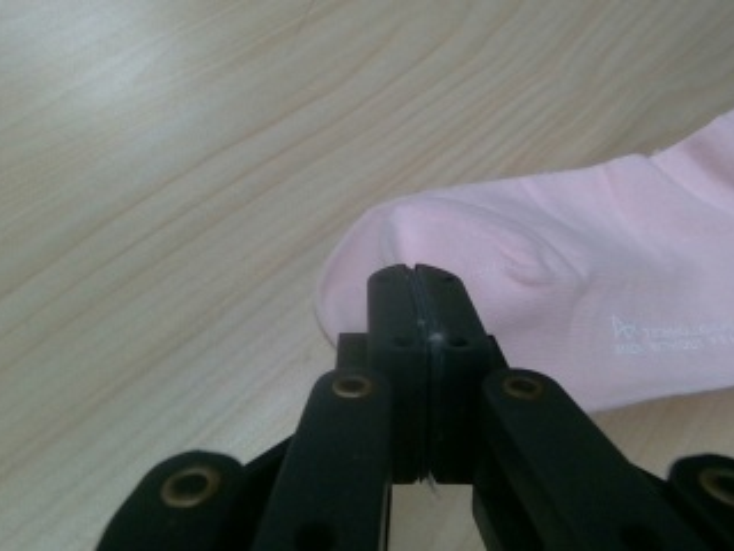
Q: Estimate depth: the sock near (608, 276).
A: About 16.3 cm
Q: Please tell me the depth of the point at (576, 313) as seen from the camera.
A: About 15.8 cm
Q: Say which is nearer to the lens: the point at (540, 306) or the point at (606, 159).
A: The point at (540, 306)
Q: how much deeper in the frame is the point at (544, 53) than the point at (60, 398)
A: About 8.5 cm
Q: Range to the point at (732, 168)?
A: About 16.8 cm
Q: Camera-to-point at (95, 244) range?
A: About 16.8 cm
